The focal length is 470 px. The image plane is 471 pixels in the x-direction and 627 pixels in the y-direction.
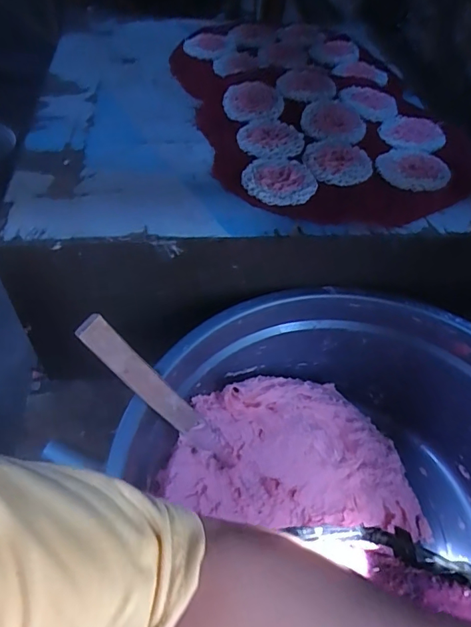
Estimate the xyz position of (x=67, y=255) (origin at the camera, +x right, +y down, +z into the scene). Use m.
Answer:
(-0.159, -0.055, 0.444)

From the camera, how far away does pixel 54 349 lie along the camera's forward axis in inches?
21.93

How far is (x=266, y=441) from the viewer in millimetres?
487

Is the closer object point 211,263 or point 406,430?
point 211,263

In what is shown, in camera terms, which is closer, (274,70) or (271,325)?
(271,325)

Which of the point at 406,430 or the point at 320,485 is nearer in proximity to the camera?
the point at 320,485

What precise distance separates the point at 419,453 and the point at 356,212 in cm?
30.4

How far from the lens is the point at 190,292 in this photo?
0.51 m

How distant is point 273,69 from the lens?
66.3 centimetres

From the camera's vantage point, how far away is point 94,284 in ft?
1.59

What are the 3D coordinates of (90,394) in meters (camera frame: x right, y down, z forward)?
(-0.190, 0.105, 0.613)

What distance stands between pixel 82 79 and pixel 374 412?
23.43 inches

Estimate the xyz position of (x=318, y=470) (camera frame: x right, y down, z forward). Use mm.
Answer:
(80, 151, 452)

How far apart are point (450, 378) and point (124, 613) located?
42.2cm

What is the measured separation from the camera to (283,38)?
2.440 ft

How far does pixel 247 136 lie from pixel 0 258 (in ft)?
0.99

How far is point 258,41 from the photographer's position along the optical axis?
2.339ft

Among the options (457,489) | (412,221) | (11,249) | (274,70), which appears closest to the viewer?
(11,249)

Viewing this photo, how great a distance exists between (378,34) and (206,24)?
1.705 feet

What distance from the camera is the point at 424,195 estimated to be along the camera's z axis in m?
0.51

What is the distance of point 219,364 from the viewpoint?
1.641 ft

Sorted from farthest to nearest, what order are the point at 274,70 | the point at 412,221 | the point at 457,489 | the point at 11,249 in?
the point at 274,70
the point at 457,489
the point at 412,221
the point at 11,249

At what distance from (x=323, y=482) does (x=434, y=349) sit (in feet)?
0.62
